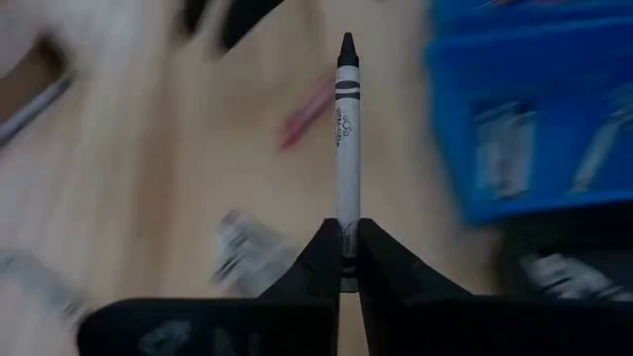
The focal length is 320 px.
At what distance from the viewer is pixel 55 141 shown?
0.251 meters

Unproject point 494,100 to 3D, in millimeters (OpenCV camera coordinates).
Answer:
(125, -57, 226)

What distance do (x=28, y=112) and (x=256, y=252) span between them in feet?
0.769

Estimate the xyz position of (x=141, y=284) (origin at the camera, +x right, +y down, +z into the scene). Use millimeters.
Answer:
(-107, 63, 193)

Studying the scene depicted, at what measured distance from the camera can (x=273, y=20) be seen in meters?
0.301

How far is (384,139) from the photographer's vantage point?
22.9 cm

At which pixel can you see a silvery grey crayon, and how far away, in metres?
(345, 159), 0.100 metres

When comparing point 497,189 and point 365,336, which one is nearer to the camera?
point 365,336

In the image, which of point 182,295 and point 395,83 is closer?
point 182,295

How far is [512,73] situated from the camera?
209 millimetres

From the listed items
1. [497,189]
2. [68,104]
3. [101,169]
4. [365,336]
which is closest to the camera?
[365,336]

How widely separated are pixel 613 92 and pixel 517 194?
0.369ft

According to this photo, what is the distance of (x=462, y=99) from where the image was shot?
222mm

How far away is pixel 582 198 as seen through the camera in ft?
0.482

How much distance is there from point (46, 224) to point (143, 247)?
0.076 metres

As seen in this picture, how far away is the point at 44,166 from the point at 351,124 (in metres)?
0.260

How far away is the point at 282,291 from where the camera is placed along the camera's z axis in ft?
0.198

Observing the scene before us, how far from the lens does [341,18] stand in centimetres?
29.4
